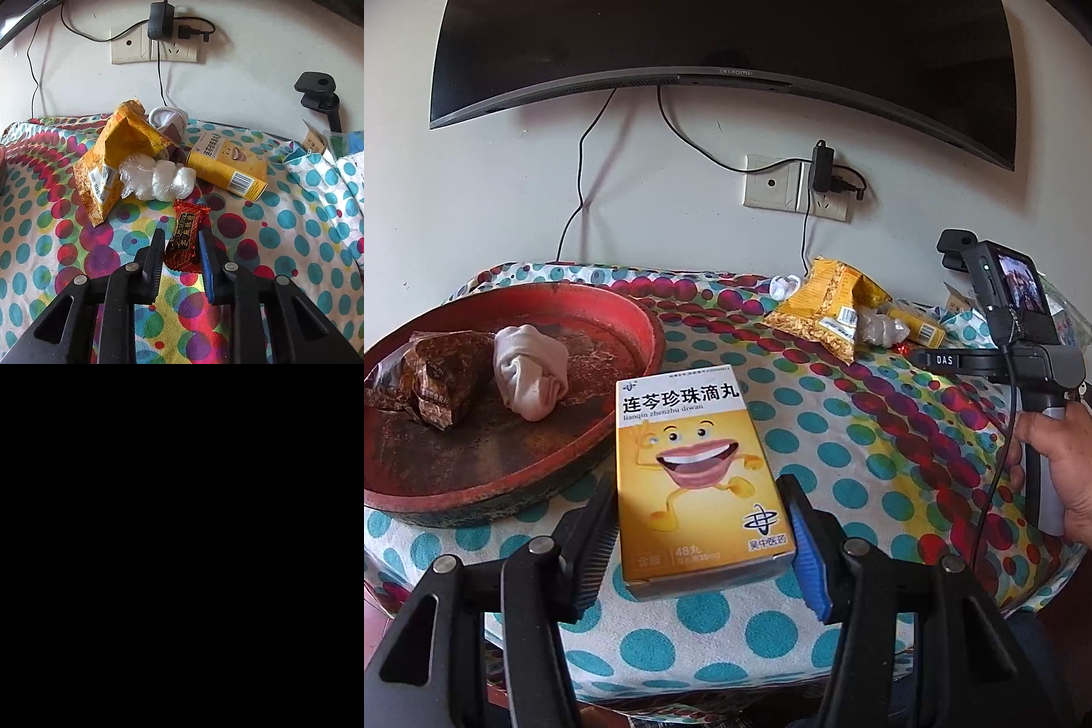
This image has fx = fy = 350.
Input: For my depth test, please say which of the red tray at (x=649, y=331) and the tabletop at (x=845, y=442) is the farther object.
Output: It would be the red tray.
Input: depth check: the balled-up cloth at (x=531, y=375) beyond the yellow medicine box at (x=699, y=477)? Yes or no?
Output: yes
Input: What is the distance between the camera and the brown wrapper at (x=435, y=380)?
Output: 170 mm from the camera.
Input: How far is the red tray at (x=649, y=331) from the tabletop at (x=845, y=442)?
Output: They're about 185 mm apart.
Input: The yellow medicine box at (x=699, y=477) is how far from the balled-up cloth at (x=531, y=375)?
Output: 163 mm or so.
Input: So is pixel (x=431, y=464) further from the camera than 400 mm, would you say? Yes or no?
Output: no
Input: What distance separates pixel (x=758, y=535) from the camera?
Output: Roughly 90 mm.
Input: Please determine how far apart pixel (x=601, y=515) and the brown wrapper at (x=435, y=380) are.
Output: ~185 mm
